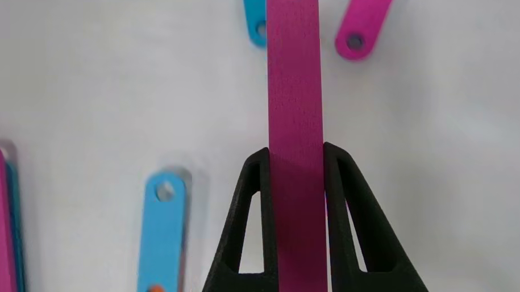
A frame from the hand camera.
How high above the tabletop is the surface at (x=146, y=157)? 0.0 centimeters
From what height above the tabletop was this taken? 19.0 centimeters
